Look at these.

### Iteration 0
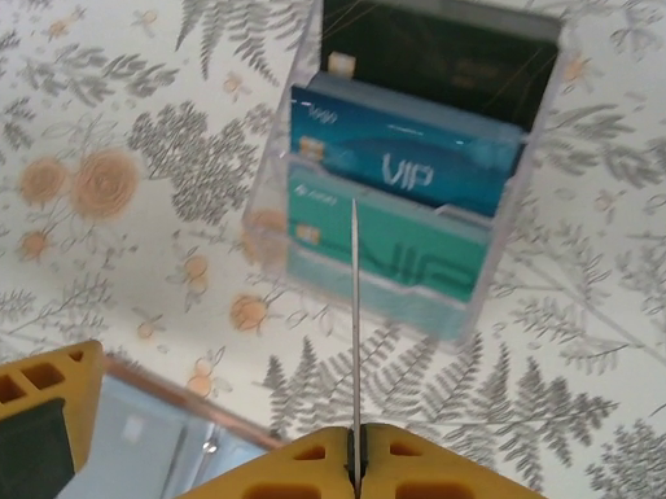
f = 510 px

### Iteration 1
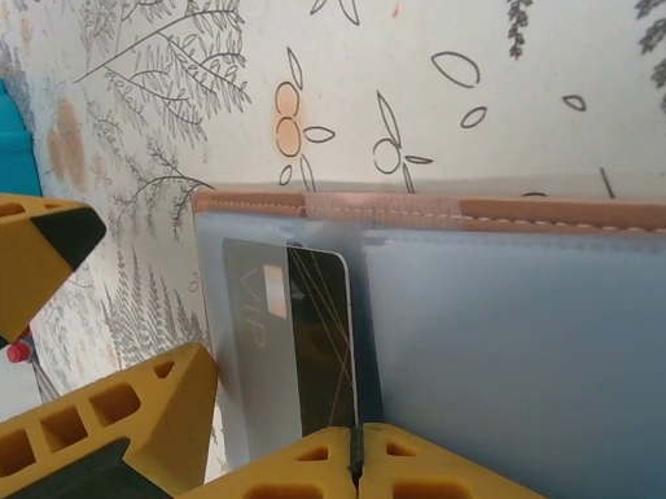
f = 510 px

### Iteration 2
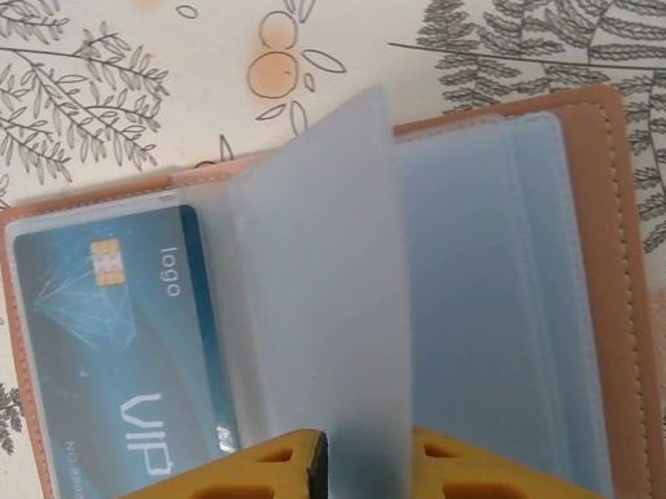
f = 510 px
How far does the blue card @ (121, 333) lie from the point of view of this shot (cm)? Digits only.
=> 13
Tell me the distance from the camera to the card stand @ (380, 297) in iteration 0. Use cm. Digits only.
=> 22
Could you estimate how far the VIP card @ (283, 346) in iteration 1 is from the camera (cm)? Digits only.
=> 12
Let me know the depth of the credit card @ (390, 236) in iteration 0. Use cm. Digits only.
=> 21
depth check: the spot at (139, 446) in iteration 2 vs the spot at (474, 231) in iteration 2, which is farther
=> spot at (139, 446) in iteration 2
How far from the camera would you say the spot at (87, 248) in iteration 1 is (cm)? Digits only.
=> 21
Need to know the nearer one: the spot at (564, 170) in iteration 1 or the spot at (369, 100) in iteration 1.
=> spot at (564, 170) in iteration 1
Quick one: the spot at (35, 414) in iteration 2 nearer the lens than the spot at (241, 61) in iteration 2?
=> No
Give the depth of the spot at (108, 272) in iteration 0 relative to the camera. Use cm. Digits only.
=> 28
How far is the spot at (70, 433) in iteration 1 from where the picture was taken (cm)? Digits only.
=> 12
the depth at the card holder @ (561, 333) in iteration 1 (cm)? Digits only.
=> 7
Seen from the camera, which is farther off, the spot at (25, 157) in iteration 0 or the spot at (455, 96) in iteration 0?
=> spot at (25, 157) in iteration 0
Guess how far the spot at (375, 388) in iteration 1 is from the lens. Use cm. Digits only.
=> 10
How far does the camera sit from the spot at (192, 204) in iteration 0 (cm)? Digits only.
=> 28
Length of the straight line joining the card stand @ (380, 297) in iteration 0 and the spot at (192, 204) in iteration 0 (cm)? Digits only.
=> 12
